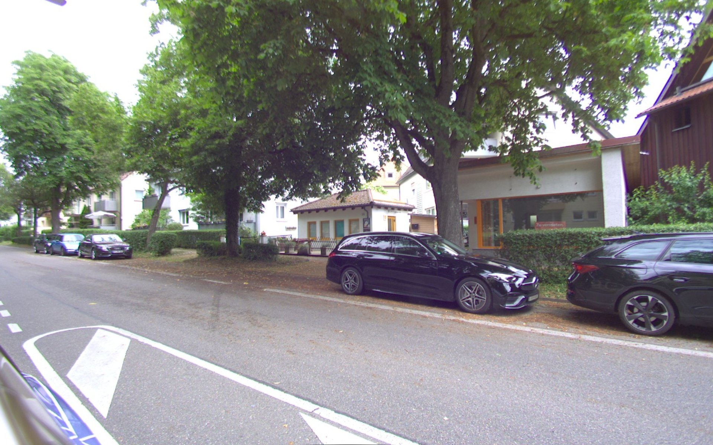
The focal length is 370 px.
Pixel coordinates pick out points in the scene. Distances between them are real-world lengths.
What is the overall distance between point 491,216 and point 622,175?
17.2 feet

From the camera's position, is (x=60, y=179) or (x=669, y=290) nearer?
(x=669, y=290)

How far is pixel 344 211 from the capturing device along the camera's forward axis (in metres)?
22.2

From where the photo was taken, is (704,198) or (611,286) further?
(704,198)

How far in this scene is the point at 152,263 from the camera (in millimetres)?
18614

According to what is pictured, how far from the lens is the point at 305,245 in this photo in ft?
67.3

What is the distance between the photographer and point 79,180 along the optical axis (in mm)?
34379

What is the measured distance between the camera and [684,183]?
11225 mm

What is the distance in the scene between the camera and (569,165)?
507 inches

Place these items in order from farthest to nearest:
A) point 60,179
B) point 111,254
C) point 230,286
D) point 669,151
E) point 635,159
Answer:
point 60,179 > point 111,254 > point 669,151 > point 635,159 > point 230,286

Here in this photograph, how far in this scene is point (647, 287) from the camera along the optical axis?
5.23 meters

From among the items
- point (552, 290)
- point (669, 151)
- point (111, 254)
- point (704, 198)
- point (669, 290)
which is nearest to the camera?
point (669, 290)

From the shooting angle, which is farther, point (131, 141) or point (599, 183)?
point (131, 141)

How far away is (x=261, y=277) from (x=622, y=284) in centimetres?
951

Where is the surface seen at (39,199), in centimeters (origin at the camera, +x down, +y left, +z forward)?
(-221, 3228, 3845)

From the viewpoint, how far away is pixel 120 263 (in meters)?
18.2

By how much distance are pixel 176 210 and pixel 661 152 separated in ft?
115

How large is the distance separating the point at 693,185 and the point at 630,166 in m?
2.43

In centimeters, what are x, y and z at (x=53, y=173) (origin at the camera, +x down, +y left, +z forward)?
(-389, 2480, 3085)

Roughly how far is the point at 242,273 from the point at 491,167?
10.0 meters

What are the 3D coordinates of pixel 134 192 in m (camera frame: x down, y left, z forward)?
(-3.34, 25.67, 43.99)

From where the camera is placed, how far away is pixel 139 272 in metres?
13.5

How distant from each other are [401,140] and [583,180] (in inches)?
265
